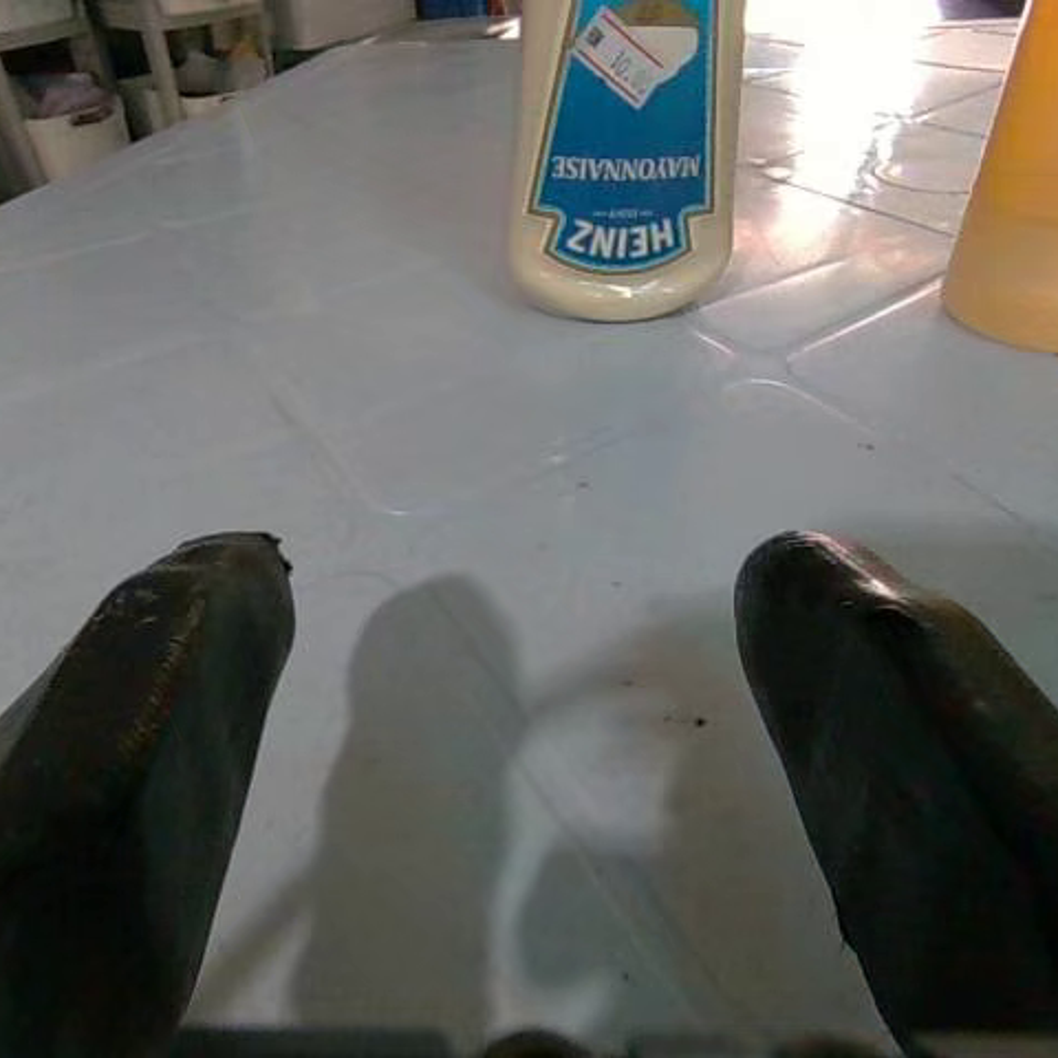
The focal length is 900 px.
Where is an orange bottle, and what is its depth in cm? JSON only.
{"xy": [1052, 274], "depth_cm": 20.6}
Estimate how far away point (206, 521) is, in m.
0.179
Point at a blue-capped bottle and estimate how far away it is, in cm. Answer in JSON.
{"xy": [631, 82], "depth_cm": 20.1}
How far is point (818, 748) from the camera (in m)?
0.086
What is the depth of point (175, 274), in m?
0.298
